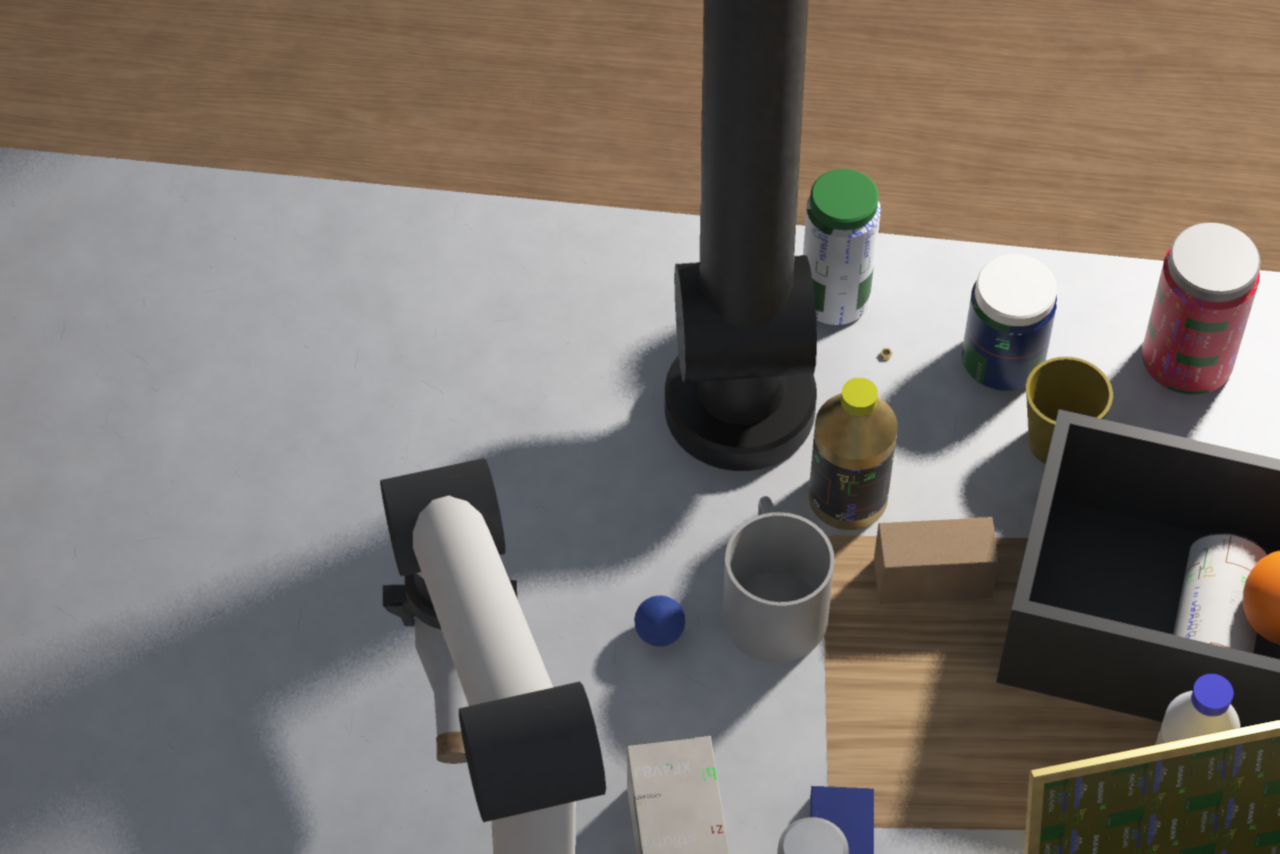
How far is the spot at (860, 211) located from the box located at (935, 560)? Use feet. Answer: About 1.0 ft.
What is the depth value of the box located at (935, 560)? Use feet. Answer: 7.8 ft or so.
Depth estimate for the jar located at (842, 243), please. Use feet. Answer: 8.1 ft or so.
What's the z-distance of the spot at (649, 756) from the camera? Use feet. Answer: About 7.4 ft.
